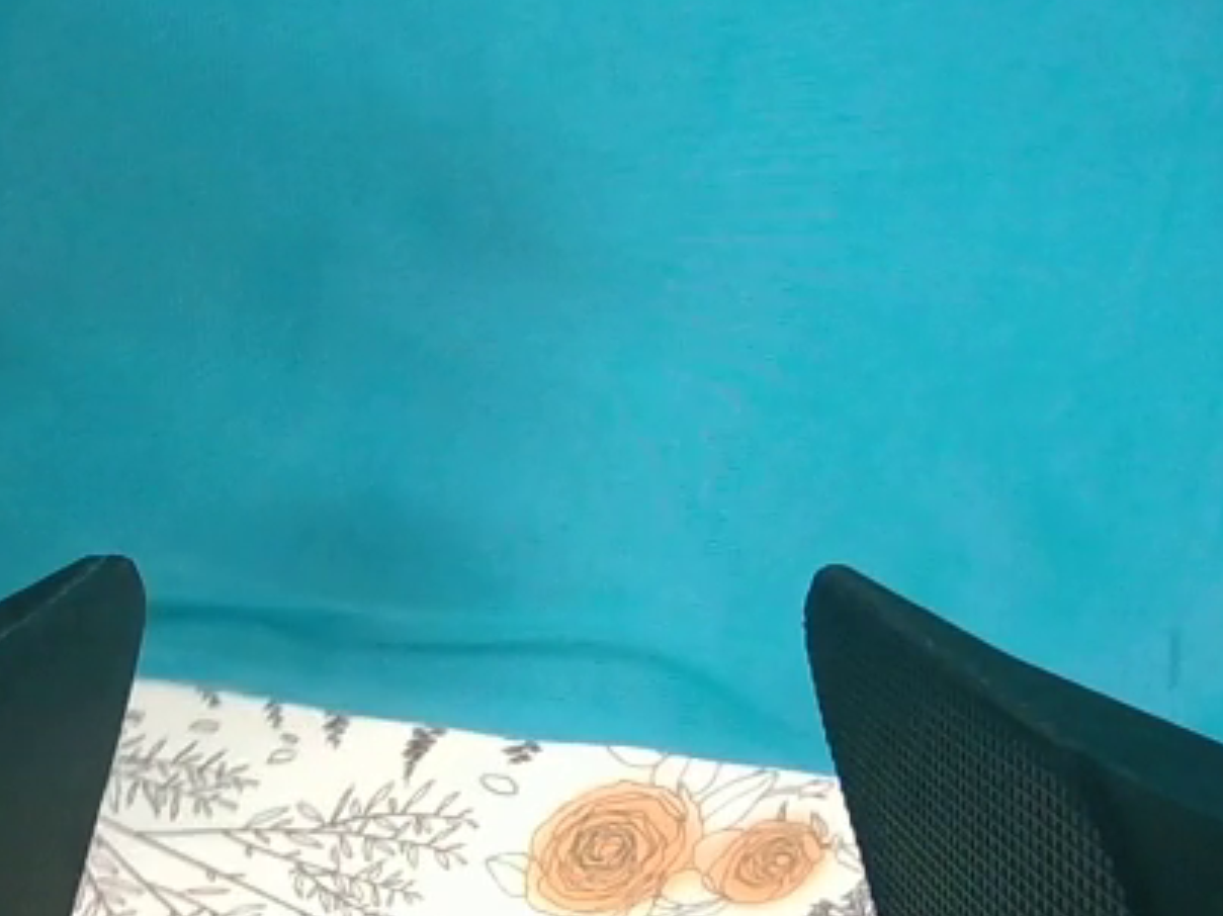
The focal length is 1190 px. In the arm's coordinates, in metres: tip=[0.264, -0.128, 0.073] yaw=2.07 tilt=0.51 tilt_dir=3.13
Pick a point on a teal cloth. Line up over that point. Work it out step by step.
Teal cloth: at (535, 186)
Spot straight below the gripper: (377, 414)
Offset right in the image ≈ 0.027 m
Offset up in the image ≈ 0.037 m
Image right, in the arm's axes = (cos(yaw), sin(yaw)) = (cos(2.07), sin(2.07)) = (-0.479, 0.878)
Image up, in the arm's axes = (-sin(yaw), cos(yaw)) = (-0.878, -0.479)
Move = offset right × image right + offset up × image up = 0.027 × (-0.479, 0.878) + 0.037 × (-0.878, -0.479) = (-0.045, 0.006) m
Goal = tip + move = (0.264, -0.128) + (-0.045, 0.006) = (0.219, -0.122) m
Distance to move = √((-0.045)² + 0.006²) = 0.045 m
Lined up already (within 0.02 m)? 0.045 ≥ 0.02, so no
